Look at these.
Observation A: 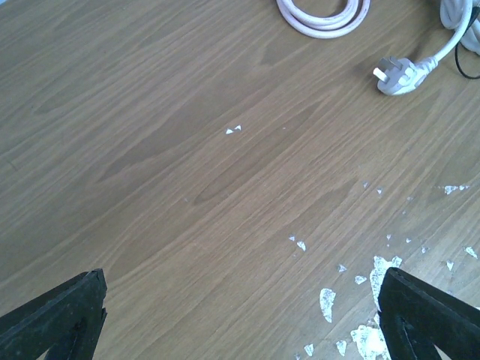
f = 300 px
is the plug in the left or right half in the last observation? right
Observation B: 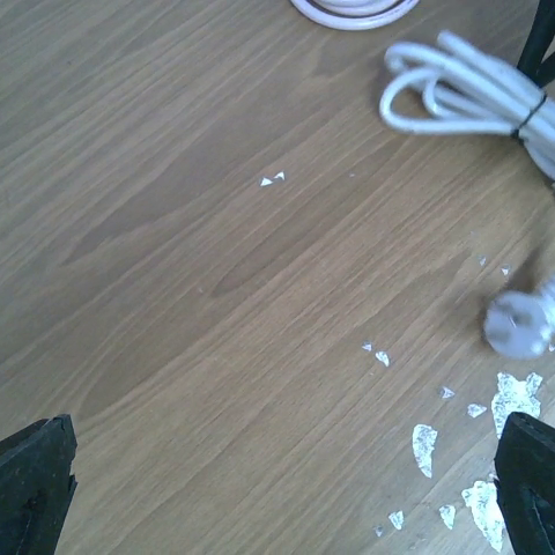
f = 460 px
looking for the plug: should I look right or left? right
